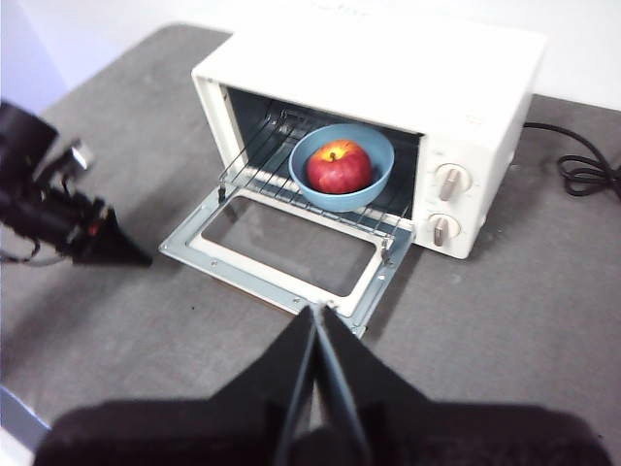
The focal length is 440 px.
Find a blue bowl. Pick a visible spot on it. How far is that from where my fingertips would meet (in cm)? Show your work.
Where the fingertips would meet: at (318, 315), depth ≈ 13.4 cm
Blue bowl: at (342, 202), depth ≈ 48.6 cm
Forward = object depth − fingertip depth = 48.6 − 13.4 = 35.2 cm
Right of the fingertips ≈ 2.6 cm
Down from the fingertips ≈ -5.8 cm
Total distance = √(forward² + right² + down²) = √(35.2² + 2.6² + (-5.8)²) = 35.8 cm
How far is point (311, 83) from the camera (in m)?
0.48
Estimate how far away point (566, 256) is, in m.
0.55
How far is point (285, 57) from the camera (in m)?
0.52
